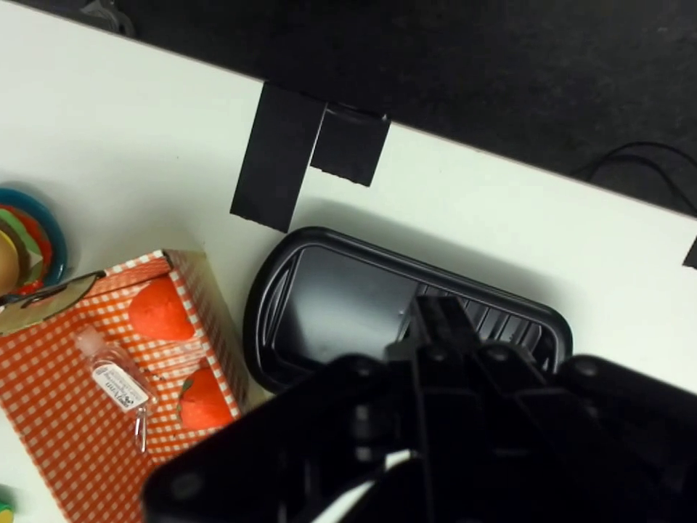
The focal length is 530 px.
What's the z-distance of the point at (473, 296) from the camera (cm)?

40.1 cm

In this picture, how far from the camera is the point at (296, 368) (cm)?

46.5 cm

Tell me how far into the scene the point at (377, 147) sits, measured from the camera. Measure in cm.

40.2 cm

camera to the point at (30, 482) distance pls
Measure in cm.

54.6 cm

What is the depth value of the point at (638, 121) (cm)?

109.6 cm

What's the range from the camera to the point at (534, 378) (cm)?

11.8 cm

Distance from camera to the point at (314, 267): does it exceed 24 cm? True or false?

true

